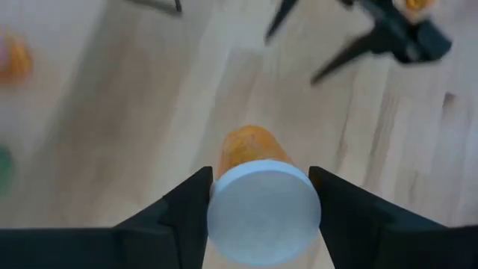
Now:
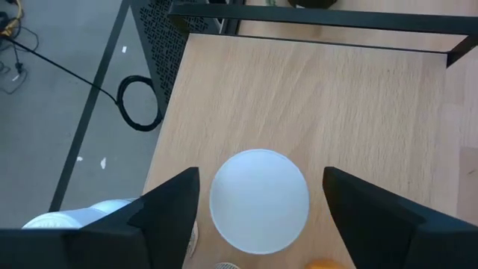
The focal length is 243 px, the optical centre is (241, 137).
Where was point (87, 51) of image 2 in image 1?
out of view
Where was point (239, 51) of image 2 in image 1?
out of view
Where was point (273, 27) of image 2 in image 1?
out of view
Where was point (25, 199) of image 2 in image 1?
out of view
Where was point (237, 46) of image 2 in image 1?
out of view
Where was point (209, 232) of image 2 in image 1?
out of view
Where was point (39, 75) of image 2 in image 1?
out of view
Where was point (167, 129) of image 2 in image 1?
out of view
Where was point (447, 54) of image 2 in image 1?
out of view
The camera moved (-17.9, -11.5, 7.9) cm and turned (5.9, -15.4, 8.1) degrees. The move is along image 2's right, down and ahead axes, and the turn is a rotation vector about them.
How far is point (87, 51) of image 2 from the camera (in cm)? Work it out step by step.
In image 1: out of view, so can't triangulate
Estimated depth ≈ 154.5 cm
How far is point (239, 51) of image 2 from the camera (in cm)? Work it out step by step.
In image 1: out of view, so can't triangulate
Estimated depth ≈ 19.5 cm
